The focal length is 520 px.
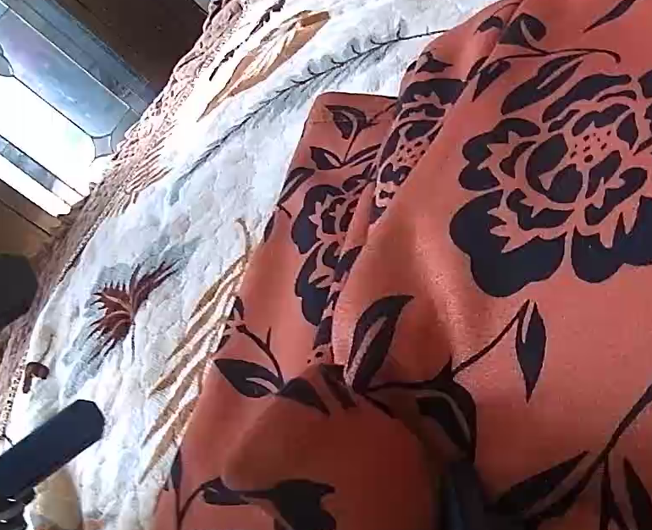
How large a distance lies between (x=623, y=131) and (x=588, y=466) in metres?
0.075

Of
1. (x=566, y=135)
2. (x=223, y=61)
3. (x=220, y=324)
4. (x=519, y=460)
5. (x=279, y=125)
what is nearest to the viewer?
(x=519, y=460)

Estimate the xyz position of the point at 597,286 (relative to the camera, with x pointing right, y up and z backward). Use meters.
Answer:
(0.051, -0.003, -0.090)

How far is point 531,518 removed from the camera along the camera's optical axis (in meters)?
0.083

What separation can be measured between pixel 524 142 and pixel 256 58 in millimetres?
425

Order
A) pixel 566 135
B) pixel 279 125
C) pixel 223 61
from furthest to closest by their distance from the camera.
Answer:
pixel 223 61, pixel 279 125, pixel 566 135

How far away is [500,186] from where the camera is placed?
0.393 ft

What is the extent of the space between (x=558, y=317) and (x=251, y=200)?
0.234 meters

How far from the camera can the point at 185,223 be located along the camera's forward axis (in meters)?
0.350

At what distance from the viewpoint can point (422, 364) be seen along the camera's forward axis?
111mm

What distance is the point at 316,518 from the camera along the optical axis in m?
0.085

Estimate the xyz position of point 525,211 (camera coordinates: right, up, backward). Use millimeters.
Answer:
(44, 13, -111)

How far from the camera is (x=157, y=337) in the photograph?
275mm

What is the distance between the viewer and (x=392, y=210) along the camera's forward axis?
14.1 cm

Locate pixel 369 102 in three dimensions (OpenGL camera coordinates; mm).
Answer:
(18, 75, -232)

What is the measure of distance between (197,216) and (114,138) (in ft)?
2.720

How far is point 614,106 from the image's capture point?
10.9cm

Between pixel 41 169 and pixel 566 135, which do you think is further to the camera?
pixel 41 169

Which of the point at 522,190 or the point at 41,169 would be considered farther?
the point at 41,169

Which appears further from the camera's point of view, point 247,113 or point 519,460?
point 247,113

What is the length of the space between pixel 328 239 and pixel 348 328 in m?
0.067

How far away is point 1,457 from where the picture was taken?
161 mm

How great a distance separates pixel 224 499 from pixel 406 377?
73 mm
